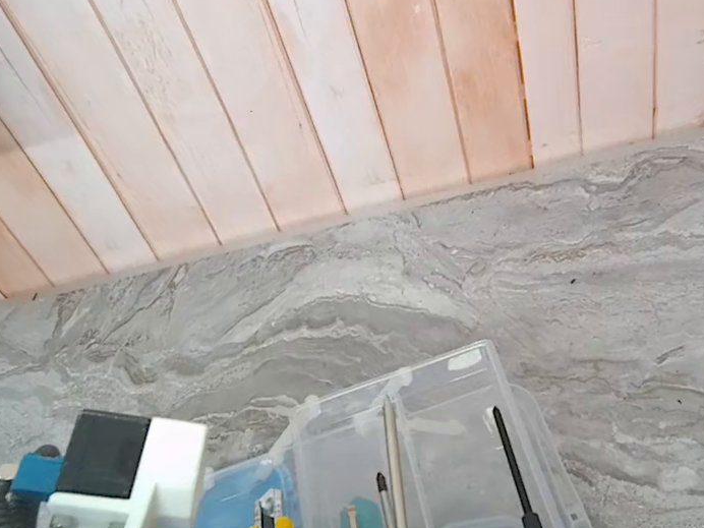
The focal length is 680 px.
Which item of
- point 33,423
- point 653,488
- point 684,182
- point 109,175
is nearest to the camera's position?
point 653,488

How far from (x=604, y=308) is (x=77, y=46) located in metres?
0.505

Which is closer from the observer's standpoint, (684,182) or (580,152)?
(684,182)

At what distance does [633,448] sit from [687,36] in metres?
0.360

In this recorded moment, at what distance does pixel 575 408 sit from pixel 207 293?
1.244ft

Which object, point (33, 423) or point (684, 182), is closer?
point (684, 182)

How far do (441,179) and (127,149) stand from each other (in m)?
0.316

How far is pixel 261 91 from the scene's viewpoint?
65.4 centimetres

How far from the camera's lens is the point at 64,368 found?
686 millimetres

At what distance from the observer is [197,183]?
72.2cm

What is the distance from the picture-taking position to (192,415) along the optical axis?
59.5cm

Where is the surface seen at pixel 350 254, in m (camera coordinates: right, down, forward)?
(-0.001, -0.007, 0.665)

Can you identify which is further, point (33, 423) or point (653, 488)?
point (33, 423)

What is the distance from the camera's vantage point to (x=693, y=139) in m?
0.621

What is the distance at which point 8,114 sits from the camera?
680 millimetres

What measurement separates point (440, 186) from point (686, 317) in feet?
0.943

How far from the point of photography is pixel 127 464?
9.10 inches

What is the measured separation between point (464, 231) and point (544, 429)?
214 millimetres

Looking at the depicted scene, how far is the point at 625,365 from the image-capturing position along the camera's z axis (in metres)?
0.493

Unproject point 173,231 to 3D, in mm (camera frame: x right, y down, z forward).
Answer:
(-194, -31, 762)

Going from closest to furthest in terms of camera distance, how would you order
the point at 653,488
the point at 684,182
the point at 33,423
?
the point at 653,488, the point at 684,182, the point at 33,423

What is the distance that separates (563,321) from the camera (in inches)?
21.10

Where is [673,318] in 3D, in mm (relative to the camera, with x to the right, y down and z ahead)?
(246, 40, 506)
